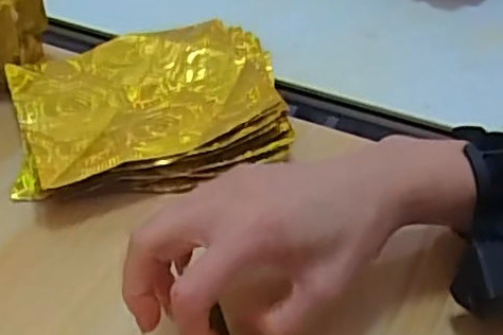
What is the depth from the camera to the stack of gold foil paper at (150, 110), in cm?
45.0
